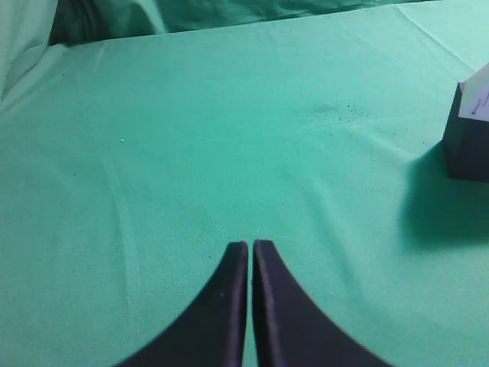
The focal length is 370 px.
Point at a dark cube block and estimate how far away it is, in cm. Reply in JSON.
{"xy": [466, 149], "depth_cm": 30.5}
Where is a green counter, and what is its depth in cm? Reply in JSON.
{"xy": [229, 138], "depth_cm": 40.2}
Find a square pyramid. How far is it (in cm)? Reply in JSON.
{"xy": [479, 95], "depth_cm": 30.0}
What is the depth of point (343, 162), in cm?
35.3
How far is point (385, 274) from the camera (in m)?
0.260
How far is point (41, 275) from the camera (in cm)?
29.2
